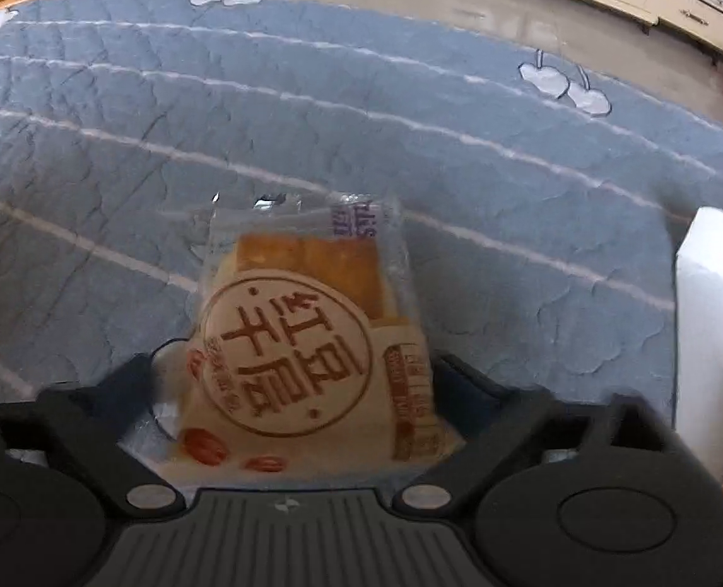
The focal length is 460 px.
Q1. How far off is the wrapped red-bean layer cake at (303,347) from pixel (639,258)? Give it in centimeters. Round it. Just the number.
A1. 19

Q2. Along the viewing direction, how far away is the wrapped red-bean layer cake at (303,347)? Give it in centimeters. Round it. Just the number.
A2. 12

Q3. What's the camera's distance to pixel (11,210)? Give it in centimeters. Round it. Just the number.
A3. 19

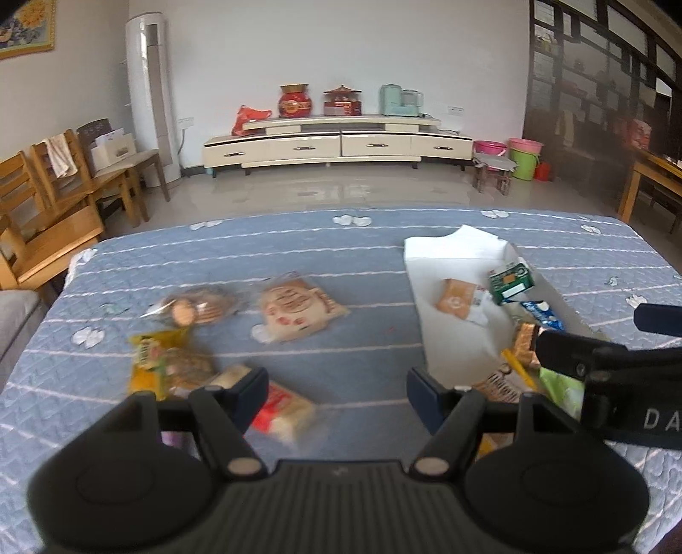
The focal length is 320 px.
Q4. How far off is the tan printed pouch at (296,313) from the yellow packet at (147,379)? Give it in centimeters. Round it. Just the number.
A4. 15

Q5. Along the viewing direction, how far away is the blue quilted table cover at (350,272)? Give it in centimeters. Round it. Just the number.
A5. 42

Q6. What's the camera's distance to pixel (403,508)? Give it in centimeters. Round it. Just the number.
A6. 5

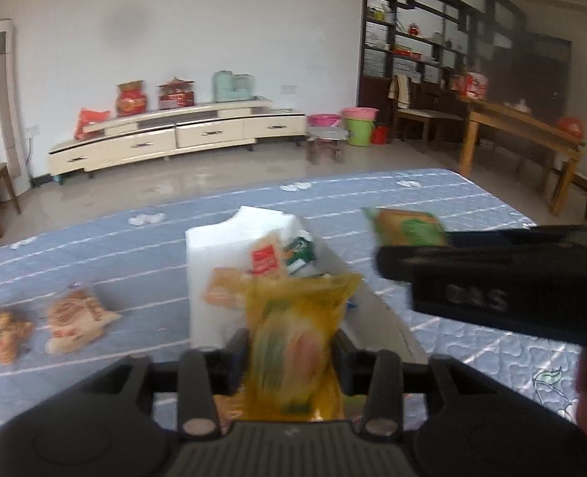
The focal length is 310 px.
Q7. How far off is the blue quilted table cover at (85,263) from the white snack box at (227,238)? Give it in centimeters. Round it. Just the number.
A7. 22

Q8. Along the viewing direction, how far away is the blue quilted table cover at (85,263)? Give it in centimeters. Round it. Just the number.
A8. 38

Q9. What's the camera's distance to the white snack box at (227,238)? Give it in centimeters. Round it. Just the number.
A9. 43

